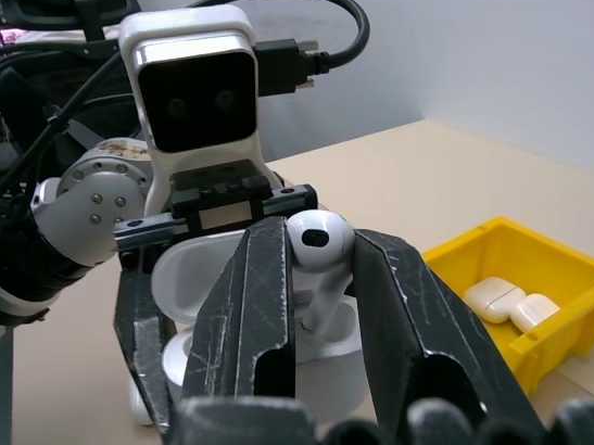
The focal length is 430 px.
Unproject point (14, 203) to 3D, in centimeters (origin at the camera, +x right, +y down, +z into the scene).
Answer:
(-15.2, -1.0, 22.5)

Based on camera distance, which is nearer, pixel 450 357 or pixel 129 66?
pixel 450 357

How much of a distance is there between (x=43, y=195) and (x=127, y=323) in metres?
0.117

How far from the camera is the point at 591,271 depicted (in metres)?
0.350

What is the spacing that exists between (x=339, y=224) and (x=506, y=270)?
366 mm

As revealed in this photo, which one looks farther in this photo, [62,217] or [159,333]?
[62,217]

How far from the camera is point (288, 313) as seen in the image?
64 mm

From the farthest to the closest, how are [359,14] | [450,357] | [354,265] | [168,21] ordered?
1. [359,14]
2. [168,21]
3. [354,265]
4. [450,357]

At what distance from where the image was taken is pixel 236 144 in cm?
16.2

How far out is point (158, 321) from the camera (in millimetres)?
141

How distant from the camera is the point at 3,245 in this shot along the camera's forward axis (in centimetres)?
22.8

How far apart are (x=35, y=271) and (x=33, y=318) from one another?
0.050 meters

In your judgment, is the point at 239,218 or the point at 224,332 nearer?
the point at 224,332

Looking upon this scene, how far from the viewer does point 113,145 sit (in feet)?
0.738

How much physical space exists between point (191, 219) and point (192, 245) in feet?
0.036

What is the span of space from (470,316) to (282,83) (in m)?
0.121

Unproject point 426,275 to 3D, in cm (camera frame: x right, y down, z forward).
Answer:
(2.2, 0.9, 7.3)

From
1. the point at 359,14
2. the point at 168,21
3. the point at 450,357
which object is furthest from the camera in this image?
the point at 359,14

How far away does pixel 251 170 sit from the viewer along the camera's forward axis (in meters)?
0.158

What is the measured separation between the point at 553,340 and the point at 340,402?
0.252 metres

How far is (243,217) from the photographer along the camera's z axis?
5.78 inches

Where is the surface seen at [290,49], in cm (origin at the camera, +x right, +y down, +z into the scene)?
(-0.2, -6.3, 15.5)

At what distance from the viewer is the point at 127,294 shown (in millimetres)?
148
